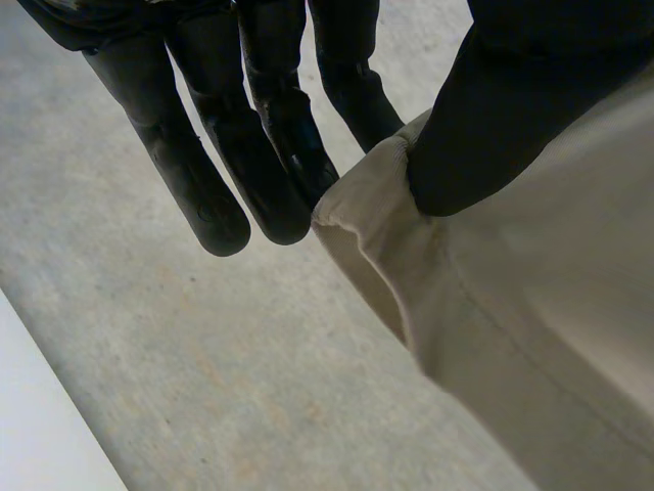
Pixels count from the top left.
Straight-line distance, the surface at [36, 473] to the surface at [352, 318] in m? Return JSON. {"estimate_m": 0.52}
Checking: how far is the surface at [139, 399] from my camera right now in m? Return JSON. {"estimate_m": 0.72}
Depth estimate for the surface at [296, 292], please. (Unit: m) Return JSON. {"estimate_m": 0.78}
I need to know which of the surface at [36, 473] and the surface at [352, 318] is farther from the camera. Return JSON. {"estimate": "surface at [352, 318]"}
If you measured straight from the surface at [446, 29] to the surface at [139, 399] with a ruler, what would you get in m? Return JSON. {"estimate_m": 1.05}
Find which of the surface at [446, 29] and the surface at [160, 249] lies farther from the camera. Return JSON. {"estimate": "surface at [446, 29]"}
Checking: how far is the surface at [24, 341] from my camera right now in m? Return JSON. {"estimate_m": 0.72}
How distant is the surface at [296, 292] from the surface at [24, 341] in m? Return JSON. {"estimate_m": 0.50}
